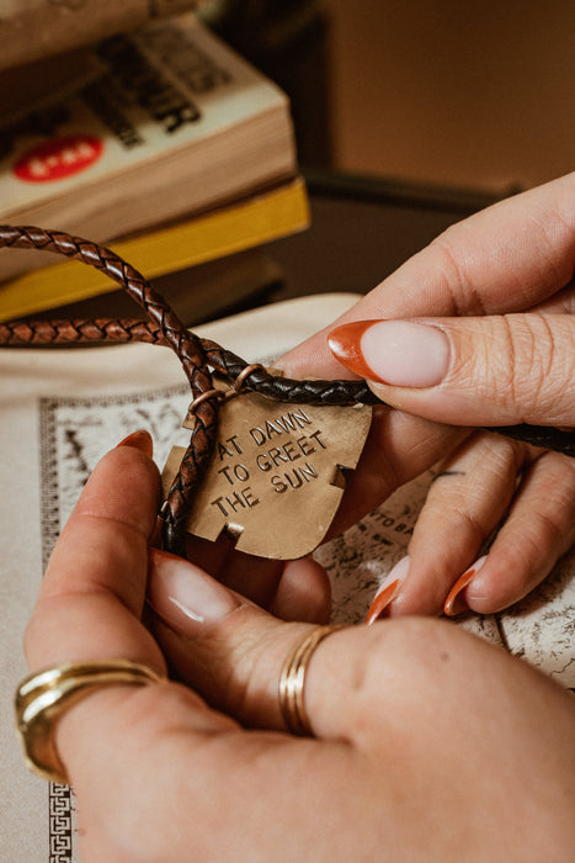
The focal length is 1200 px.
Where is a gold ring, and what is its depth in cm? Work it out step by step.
Pixel: (59, 699)
Edge pixels: (22, 744), (128, 660)
Size in pixels = √((128 - 22)² + (744 - 660)²) = 135 px
Real size ≈ 1.8 cm
Distance from the camera = focal length × real size / size in pixels = 1200 × 1.8 / 135 = 16.0 cm
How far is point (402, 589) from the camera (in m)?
0.212
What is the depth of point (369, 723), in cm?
16.1
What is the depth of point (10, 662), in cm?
21.6
